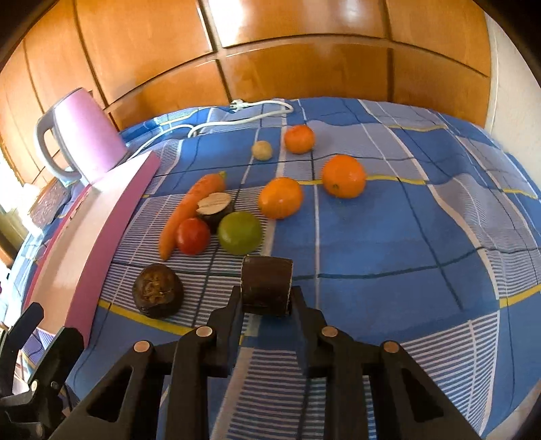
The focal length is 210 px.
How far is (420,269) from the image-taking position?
0.119 metres

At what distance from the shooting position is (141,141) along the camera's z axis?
0.446 metres

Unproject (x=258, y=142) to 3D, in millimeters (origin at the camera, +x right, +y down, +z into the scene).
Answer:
(-9, -117, 242)

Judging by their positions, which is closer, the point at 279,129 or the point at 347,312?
the point at 347,312

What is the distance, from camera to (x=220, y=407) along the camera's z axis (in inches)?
3.39

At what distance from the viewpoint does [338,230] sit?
0.517ft

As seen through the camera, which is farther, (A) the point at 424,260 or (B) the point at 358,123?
(B) the point at 358,123

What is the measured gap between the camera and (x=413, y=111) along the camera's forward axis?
304mm

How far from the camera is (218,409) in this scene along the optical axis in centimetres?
8.5

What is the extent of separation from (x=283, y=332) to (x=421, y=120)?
0.442 metres

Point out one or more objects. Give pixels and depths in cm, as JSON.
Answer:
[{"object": "green fruit", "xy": [239, 233], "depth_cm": 14.6}, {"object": "small pale fruit", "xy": [261, 150], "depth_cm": 24.0}, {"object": "dark round fruit", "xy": [158, 295], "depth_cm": 12.2}, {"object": "carrot", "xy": [189, 211], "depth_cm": 17.4}, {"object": "blue checked tablecloth", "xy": [389, 243], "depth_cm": 14.0}, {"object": "red tomato", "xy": [193, 236], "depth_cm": 15.7}]

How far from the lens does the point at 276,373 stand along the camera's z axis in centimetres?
9.7

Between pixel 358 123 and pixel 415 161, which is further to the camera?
pixel 358 123

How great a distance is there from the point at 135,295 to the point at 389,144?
334 millimetres

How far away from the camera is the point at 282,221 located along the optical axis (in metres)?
0.175

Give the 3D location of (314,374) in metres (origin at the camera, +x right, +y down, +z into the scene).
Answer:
(0.019, 0.053, 0.065)

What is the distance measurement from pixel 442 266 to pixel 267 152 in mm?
222

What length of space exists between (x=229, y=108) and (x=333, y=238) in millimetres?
430
